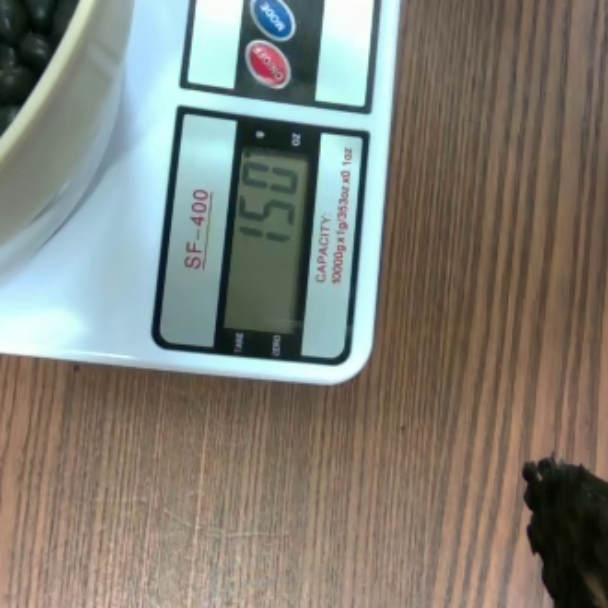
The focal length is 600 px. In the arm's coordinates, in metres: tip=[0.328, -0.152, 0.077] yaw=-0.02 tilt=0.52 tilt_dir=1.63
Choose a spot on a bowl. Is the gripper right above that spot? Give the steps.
Bowl: pixel (34, 174)
Going straight down, the gripper lands at: (276, 407)
Gap right in the picture ≈ -0.040 m
Gap up in the picture ≈ 0.051 m
Picture right, in the arm's axes = (cos(yaw), sin(yaw)) = (cos(-0.02), sin(-0.02)) = (1.000, -0.020)
Picture up, in the arm's axes = (-sin(yaw), cos(yaw)) = (0.020, 1.000)
Move = gap right × picture right + gap up × picture up = -0.040 × (1.000, -0.020) + 0.051 × (0.020, 1.000) = (-0.039, 0.052) m
New position = tip + move = (0.328, -0.152) + (-0.039, 0.052) = (0.289, -0.100) m
Length of the move = √((-0.039)² + 0.052²) = 0.065 m
Lined up (within 0.02 m)? 0.065 ≥ 0.02, so no
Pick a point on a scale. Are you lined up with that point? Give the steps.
Scale: pixel (205, 268)
Going straight down, the gripper lands at: (276, 407)
Gap right in the picture ≈ -0.020 m
Gap up in the picture ≈ 0.041 m
Picture right, in the arm's axes = (cos(yaw), sin(yaw)) = (cos(-0.02), sin(-0.02)) = (1.000, -0.020)
Picture up, in the arm's axes = (-sin(yaw), cos(yaw)) = (0.020, 1.000)
Move = gap right × picture right + gap up × picture up = -0.020 × (1.000, -0.020) + 0.041 × (0.020, 1.000) = (-0.019, 0.041) m
New position = tip + move = (0.328, -0.152) + (-0.019, 0.041) = (0.309, -0.111) m
Length of the move = √((-0.019)² + 0.041²) = 0.045 m
Lined up (within 0.02 m)? 0.045 ≥ 0.02, so no
